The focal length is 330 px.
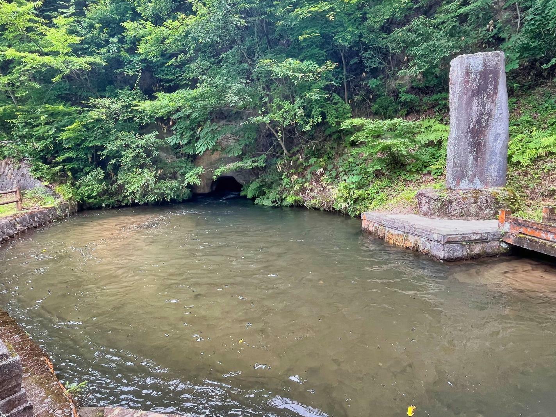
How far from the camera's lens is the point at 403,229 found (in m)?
7.15

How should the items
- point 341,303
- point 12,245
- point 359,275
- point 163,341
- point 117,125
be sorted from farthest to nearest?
point 117,125 > point 12,245 > point 359,275 > point 341,303 > point 163,341

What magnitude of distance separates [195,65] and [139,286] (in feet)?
35.3

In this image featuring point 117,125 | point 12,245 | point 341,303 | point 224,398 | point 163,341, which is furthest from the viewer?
point 117,125

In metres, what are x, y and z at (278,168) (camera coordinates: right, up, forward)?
(0.03, 1.74, 14.03)

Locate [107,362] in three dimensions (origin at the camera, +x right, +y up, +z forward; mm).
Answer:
(-1910, -1725, 3744)

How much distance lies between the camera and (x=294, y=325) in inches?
171

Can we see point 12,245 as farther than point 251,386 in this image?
Yes

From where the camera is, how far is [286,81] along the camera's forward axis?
1291 centimetres

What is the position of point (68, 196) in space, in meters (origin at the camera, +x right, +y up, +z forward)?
(-8.22, 0.49, 12.91)

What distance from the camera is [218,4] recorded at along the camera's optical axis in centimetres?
1160

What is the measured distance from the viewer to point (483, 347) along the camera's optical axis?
3.75 metres

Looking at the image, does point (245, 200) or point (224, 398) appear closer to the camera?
point (224, 398)

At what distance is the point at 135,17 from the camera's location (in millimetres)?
15419

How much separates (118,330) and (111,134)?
12.1 m

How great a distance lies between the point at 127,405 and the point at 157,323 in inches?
57.4

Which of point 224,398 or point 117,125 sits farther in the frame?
point 117,125

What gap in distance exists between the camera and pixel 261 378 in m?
3.39

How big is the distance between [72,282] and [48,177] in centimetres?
957

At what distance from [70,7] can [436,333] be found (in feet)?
62.1

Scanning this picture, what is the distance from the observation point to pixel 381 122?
9.60m

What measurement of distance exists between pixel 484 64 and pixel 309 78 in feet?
18.4

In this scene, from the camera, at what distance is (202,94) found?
12419 millimetres
